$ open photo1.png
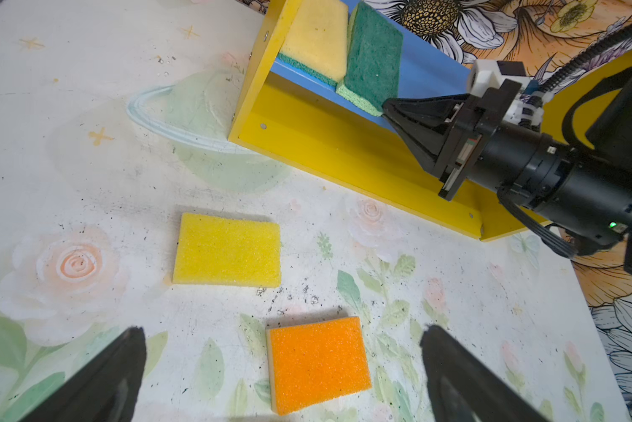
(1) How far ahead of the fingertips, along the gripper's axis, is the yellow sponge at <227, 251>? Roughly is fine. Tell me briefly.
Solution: About 19 cm.
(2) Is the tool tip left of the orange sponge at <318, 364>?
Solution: Yes.
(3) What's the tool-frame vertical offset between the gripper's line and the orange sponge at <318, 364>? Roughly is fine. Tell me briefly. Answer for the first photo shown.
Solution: Estimate: 21 cm down.
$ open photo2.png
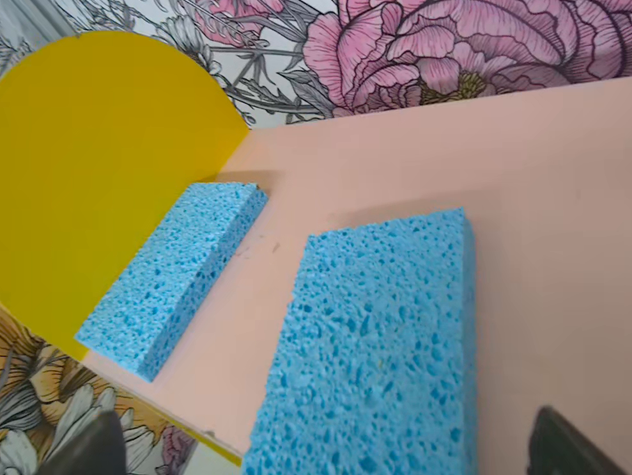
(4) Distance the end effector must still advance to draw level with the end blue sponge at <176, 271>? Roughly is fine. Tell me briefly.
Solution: 14 cm from the fingertips.
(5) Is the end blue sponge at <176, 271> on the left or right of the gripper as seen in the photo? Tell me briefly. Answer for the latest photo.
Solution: That's left.
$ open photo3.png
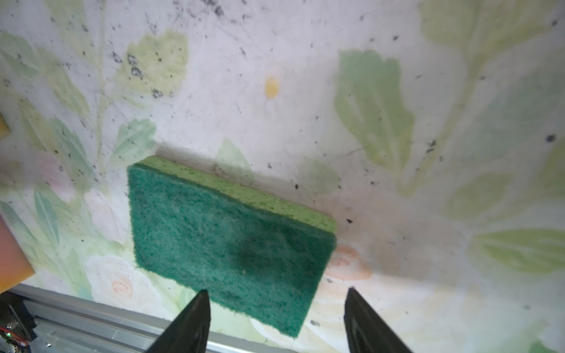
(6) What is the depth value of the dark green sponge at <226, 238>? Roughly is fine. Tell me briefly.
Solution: 10 cm or so.
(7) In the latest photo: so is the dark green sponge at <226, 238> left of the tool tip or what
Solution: Yes.
